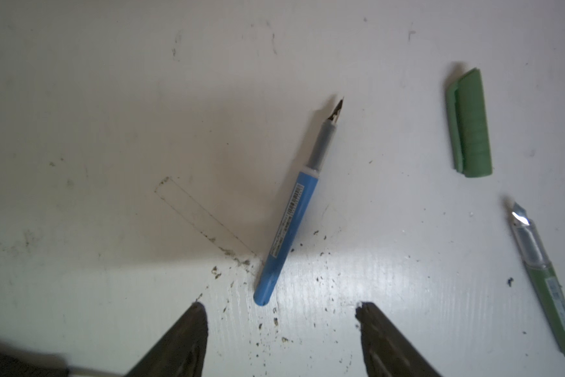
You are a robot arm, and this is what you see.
(1) In a mirrored, selfie-style preview of this shot, which way from the green pen @ x=538, y=265 is the blue pen @ x=308, y=176: right or left?
[A] right
[B] left
Solution: A
(2) Which vertical rule-of-thirds line is the green pen @ x=538, y=265 nearer to: left or right?
[A] right
[B] left
Solution: A
(3) If the arm was aimed at the blue pen @ x=308, y=176 but stopped at the green cap @ x=465, y=92, on which side of its target did it miss, right or left?
[A] left
[B] right
Solution: B
